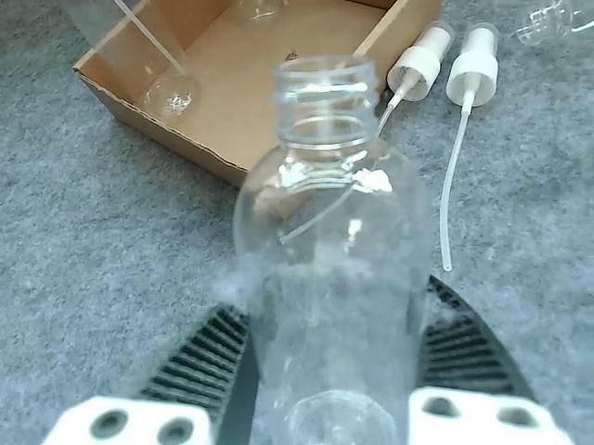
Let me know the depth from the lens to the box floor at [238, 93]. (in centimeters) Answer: 25.8 cm.
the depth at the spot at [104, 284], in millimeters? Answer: 219 mm.
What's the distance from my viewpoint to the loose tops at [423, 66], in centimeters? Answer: 21.1 cm.
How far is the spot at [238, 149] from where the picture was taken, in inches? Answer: 9.4 in.
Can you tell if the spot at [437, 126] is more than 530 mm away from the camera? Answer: No.
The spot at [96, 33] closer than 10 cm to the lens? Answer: No.
